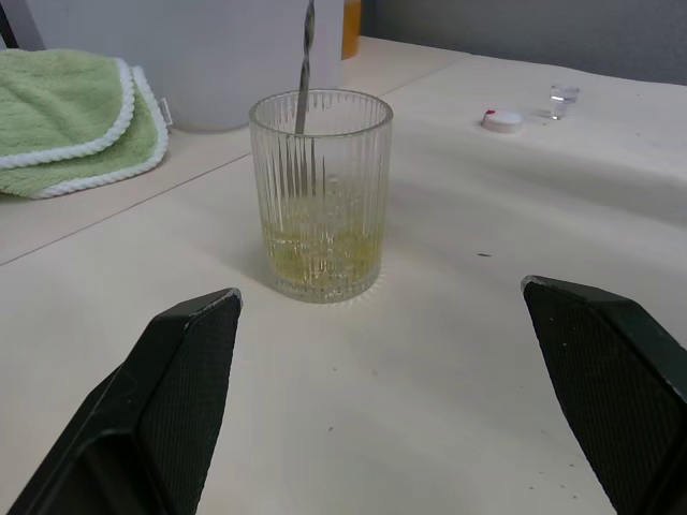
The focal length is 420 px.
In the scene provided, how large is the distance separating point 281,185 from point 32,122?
25.4 centimetres

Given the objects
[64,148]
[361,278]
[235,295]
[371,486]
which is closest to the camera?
[235,295]

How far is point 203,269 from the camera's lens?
254 millimetres

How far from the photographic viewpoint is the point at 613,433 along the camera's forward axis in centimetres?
6.9

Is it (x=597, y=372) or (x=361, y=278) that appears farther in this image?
(x=361, y=278)

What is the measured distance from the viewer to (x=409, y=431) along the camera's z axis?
0.171 metres

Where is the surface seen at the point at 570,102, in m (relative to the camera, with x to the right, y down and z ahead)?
(0.240, -0.161, 0.447)

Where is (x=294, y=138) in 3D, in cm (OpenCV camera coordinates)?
(-2.0, -4.8, 17.6)

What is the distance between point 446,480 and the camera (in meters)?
0.154

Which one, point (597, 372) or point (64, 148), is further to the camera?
point (64, 148)

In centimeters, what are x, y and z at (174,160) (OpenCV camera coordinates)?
(-14.9, -8.3, 37.3)

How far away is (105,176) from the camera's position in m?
0.330

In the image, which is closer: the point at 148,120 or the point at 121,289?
the point at 121,289

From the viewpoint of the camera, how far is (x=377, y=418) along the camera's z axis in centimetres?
17.6

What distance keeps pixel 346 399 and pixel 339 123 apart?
13.8 cm

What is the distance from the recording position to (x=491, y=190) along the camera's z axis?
332 mm

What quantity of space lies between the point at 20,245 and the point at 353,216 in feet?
0.757

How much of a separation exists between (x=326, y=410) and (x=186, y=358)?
12.2 centimetres

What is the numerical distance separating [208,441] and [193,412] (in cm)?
1.1

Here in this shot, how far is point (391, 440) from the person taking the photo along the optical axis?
16.8cm

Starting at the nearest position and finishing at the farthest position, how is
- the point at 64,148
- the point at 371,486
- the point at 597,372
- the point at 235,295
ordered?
the point at 597,372, the point at 235,295, the point at 371,486, the point at 64,148

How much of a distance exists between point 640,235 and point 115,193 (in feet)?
1.243

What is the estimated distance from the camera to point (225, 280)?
246 mm
